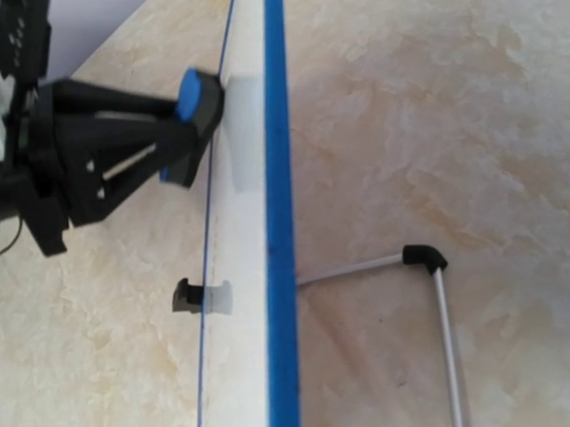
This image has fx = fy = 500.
### Calculate the distance from the point at (385, 171) to the point at pixel (430, 259).
7.0 centimetres.

### Can you tell how far the point at pixel (189, 93) is from the camera?
27.6 centimetres.

### Say the depth of the point at pixel (430, 259).
26.3 centimetres.

### Is it more than 40 centimetres from the camera to the point at (10, 99)? Return a boolean.
False

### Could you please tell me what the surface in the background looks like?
It is a beige surface with a marbled, stone-like pattern.

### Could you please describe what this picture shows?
A black gripper holds a black and blue object against a white panel with blue edging, with a thin metal rod frame with a black corner piece beside it.

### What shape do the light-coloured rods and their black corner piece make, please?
A bent corner, like an angle

